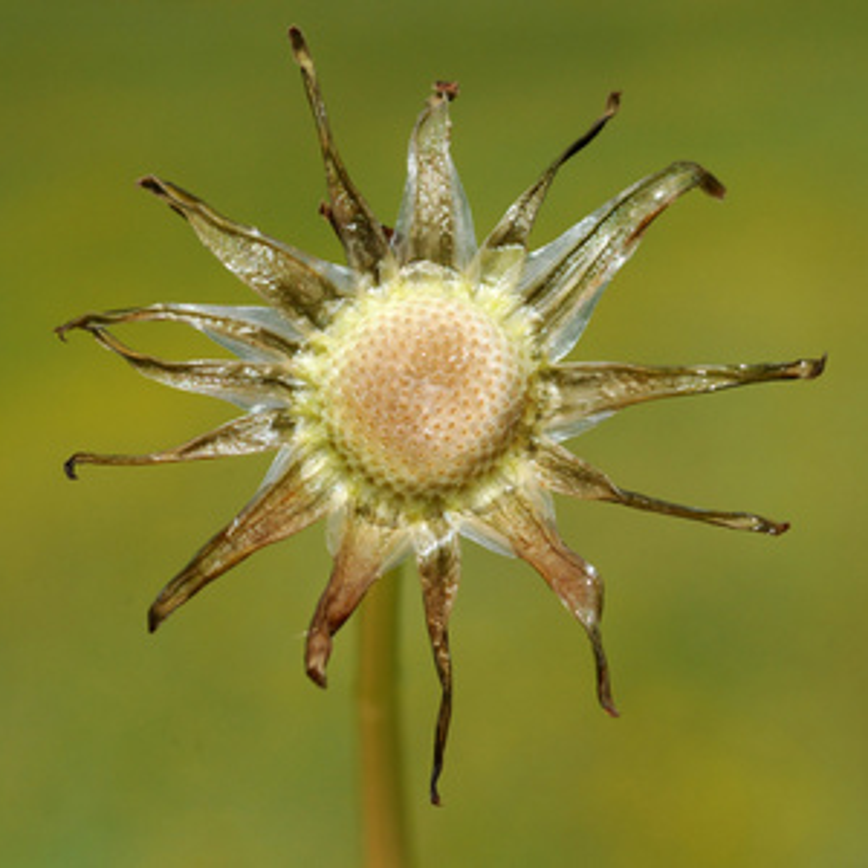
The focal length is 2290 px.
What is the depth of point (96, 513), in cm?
13.9
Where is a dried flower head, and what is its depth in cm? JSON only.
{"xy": [418, 383], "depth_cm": 10.5}
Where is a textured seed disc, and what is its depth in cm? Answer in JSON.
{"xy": [423, 394], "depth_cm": 10.5}
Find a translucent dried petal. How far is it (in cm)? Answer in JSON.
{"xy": [649, 386], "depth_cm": 10.4}
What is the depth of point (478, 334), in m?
0.11
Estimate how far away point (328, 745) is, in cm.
13.3
